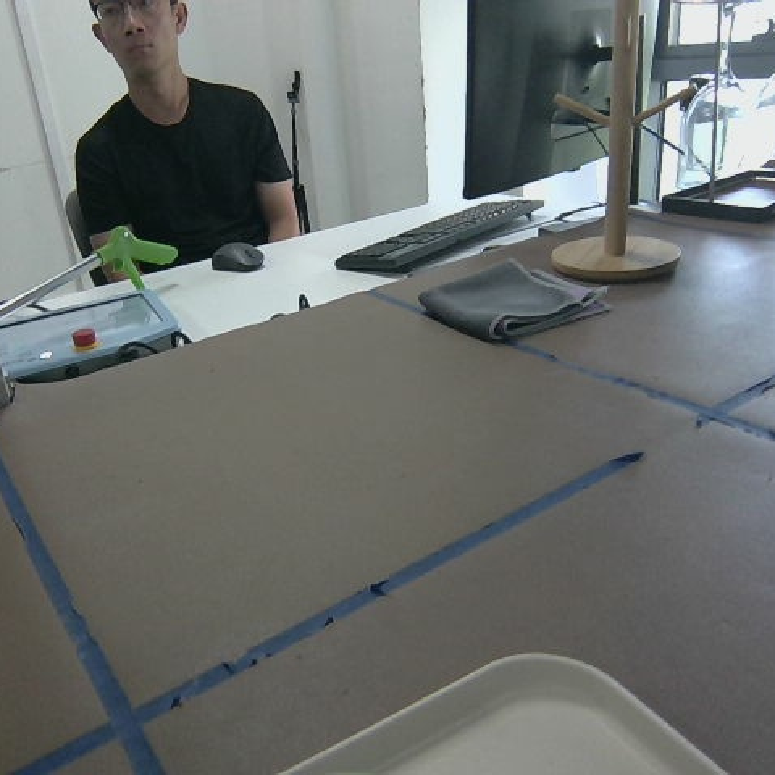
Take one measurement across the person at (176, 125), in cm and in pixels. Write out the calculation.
True size ≈ 42.8 cm
Endpoints: (79, 142), (267, 111)
Apparent size = √((267 - 79)² + (142 - 111)²) = 191 px
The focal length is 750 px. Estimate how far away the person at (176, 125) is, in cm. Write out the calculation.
Depth = focal length · true size / apparent size = 750 · 42.8 / 191 = 168.1 cm
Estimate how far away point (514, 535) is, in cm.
39.1
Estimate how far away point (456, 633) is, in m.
0.332
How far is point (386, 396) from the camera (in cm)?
56.2
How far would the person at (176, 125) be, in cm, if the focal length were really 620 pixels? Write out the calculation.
Depth = focal length · true size / apparent size = 620 · 42.8 / 191 = 138.9 cm
